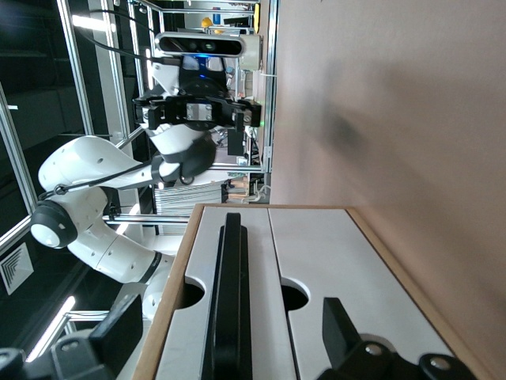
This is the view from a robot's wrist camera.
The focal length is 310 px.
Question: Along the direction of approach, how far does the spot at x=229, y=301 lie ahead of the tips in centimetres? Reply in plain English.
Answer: It's 2.0cm.

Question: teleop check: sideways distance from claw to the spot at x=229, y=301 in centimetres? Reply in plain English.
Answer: 0.4cm to the left, roughly.

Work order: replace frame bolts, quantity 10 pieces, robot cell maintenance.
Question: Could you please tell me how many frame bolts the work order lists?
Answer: The work order lists 10 pieces.

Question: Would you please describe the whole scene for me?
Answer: A white robot arm with dark joints and a camera mounted at its end stands beside a metal frame. In the foreground are pale panels with wooden edging, dark rounded openings and a long black bar. A plain brownish surface fills the right side of the view.

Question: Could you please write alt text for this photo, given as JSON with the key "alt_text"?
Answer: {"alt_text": "Wrist-camera view of pale panels edged in wood, with a white robot arm and a metal frame behind them."}

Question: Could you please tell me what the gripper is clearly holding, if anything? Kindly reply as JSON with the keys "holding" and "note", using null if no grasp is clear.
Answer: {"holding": null, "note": "No clear grasp is visible; a long black bar lies between the dark parts at the bottom edge."}

